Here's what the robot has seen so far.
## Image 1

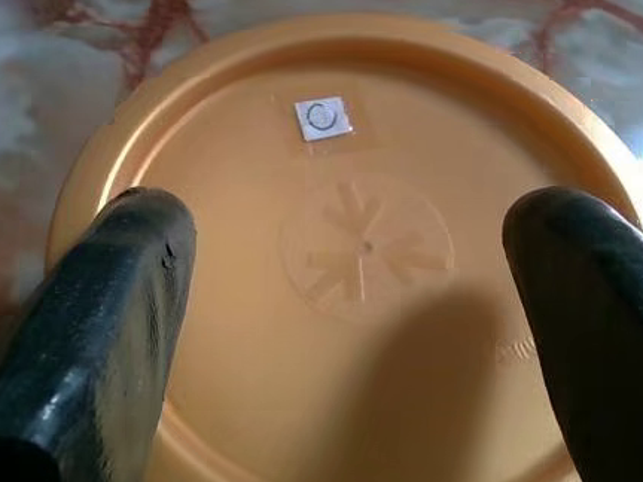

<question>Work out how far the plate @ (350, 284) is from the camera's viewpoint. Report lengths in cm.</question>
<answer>It's 12.0 cm away.</answer>
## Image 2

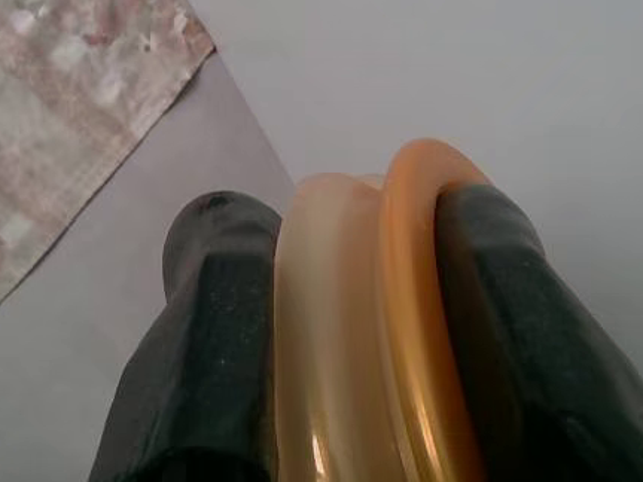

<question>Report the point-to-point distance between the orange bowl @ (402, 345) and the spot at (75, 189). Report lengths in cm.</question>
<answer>It's about 59.9 cm.</answer>
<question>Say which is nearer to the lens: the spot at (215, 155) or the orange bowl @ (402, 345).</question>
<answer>The orange bowl @ (402, 345) is closer.</answer>
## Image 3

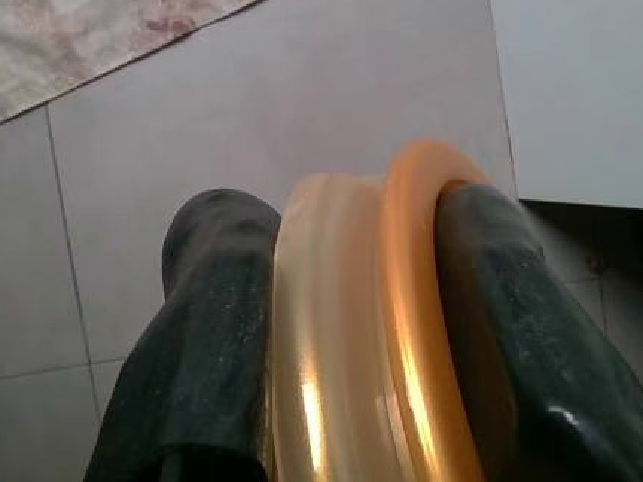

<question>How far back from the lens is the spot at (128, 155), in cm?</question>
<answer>Depth: 63.6 cm.</answer>
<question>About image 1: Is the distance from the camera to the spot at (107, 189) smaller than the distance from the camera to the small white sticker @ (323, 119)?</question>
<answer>Yes.</answer>
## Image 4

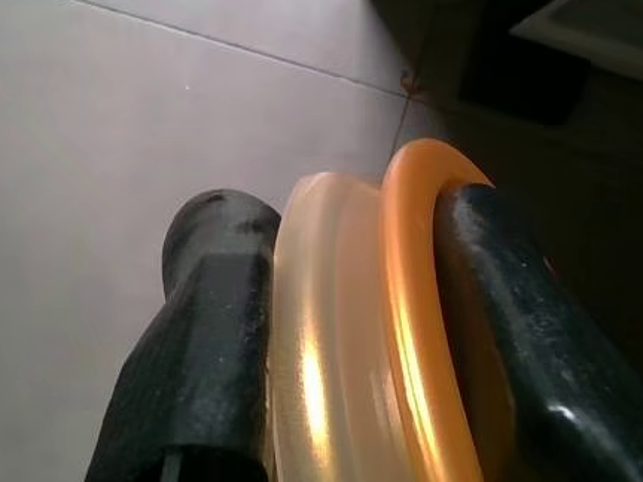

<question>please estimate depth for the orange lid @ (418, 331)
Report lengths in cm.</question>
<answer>About 6.7 cm.</answer>
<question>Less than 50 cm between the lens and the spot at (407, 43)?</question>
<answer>No.</answer>
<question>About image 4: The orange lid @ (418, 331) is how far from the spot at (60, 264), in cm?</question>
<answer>approx 65.4 cm</answer>
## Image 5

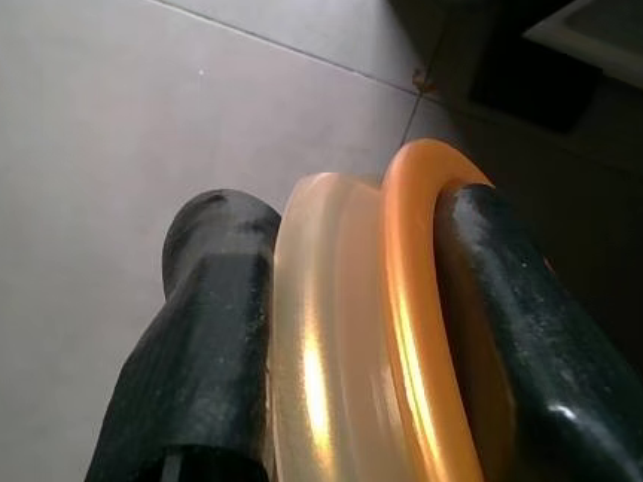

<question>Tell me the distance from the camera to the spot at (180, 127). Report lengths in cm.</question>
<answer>Depth: 64.5 cm.</answer>
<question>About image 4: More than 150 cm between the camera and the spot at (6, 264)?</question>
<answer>No.</answer>
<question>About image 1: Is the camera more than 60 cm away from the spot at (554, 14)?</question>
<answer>No.</answer>
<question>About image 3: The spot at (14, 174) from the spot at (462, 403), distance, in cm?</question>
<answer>Best guess: 66.0 cm.</answer>
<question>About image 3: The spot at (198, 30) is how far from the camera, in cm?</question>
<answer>62.5 cm.</answer>
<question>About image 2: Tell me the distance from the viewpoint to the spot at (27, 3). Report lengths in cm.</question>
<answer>Around 56.5 cm.</answer>
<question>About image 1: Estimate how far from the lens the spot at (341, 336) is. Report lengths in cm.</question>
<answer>That's 11.4 cm.</answer>
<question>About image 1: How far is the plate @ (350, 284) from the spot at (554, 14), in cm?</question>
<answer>19.4 cm or so.</answer>
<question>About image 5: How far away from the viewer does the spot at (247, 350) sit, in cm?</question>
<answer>6.4 cm or so.</answer>
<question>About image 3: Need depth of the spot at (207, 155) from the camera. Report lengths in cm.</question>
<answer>Its depth is about 64.3 cm.</answer>
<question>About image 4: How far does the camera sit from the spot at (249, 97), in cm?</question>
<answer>63.3 cm, roughly.</answer>
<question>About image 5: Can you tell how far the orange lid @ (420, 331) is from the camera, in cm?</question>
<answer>That's 6.7 cm.</answer>
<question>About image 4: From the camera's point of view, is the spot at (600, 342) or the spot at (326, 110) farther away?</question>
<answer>The spot at (326, 110).</answer>
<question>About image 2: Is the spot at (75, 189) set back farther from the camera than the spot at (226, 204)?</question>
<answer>Yes.</answer>
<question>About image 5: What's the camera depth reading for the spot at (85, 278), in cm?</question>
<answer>It's 66.1 cm away.</answer>
